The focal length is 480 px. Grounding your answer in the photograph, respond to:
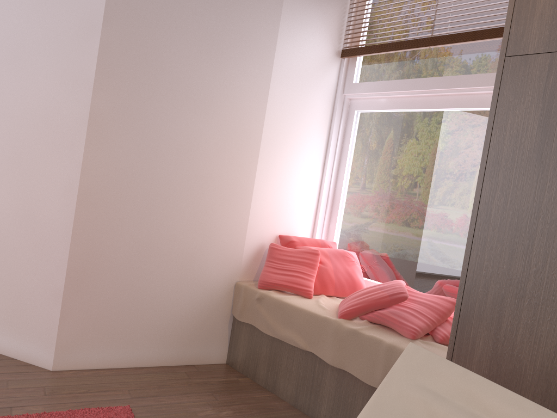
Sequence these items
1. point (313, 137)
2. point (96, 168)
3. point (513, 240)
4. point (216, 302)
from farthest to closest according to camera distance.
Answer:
point (313, 137) > point (216, 302) > point (96, 168) > point (513, 240)

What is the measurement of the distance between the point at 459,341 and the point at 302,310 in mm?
869

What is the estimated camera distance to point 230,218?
295cm

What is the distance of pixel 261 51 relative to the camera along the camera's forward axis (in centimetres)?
292

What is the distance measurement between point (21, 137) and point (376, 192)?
7.04 ft

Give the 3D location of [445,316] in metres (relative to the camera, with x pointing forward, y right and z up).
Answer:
(2.37, 0.82, -0.53)

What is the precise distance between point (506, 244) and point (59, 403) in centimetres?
207

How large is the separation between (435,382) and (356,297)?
128 cm

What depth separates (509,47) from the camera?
1915mm

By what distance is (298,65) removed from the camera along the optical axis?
3.11m

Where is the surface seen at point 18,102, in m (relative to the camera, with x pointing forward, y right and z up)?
(2.64, -1.42, 0.58)

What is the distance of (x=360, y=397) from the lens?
7.47ft

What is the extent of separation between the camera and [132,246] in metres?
2.68

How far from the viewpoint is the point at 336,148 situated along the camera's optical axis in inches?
134

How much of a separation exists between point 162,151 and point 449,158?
166cm

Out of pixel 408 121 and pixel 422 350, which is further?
pixel 408 121

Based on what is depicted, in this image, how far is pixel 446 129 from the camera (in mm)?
2870

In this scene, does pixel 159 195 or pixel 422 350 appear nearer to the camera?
pixel 422 350

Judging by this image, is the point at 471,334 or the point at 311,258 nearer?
the point at 471,334

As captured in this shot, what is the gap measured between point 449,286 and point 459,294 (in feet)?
2.74

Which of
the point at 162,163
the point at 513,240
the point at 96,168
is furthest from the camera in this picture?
the point at 162,163

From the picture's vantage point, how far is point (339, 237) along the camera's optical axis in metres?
3.39

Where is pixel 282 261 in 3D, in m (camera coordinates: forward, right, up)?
(2.98, 0.03, -0.32)
